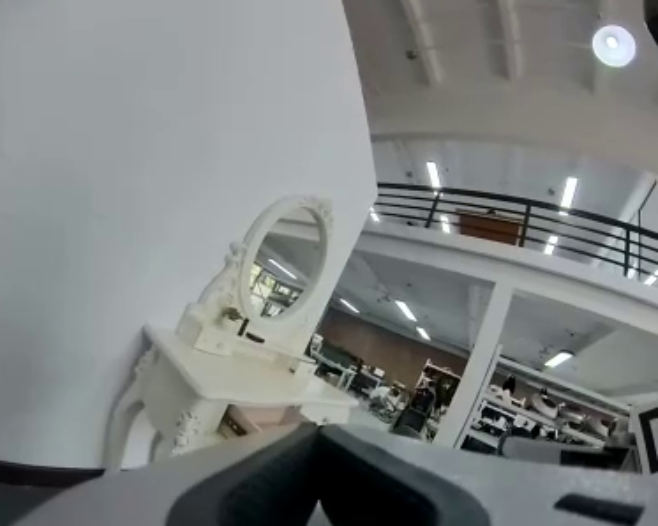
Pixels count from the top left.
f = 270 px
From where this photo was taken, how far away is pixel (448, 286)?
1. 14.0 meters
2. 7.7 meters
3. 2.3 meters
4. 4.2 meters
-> 4.
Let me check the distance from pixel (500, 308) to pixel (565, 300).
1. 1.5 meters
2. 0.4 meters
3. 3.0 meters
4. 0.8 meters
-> 4.
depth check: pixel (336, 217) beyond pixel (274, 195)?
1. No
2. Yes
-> 2.
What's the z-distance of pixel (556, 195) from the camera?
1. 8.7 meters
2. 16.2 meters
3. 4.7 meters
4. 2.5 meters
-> 3.
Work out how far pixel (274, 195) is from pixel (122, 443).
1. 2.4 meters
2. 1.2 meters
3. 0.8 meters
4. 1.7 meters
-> 2.
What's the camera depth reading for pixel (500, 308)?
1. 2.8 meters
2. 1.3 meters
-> 1.
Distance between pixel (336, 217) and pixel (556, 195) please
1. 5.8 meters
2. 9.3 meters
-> 1.
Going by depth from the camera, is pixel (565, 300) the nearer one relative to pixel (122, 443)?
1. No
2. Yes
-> 1.
